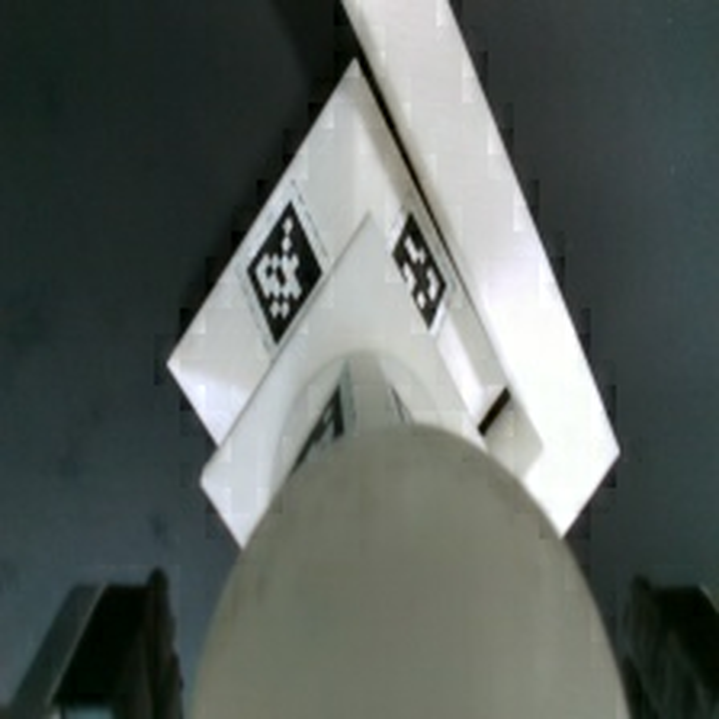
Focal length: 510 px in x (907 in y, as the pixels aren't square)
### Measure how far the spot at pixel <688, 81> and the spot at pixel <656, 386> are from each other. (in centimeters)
6.6 centimeters

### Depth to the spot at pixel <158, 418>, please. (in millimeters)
183 millimeters

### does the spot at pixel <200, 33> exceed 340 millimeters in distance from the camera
no

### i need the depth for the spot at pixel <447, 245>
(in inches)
6.1 inches

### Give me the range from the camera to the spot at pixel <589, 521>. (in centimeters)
20.9 centimeters

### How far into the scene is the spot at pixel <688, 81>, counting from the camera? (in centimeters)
18.6 centimeters

